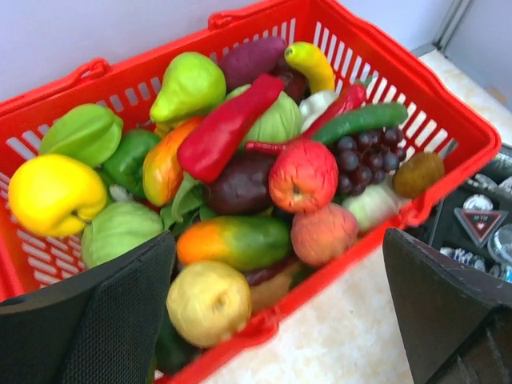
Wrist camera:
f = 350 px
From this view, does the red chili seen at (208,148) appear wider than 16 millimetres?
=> Yes.
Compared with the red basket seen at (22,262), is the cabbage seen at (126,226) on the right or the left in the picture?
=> right
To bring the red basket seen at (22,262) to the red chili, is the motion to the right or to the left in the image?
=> right
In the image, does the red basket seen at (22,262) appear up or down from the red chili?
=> down
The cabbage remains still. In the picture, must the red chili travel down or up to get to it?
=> down
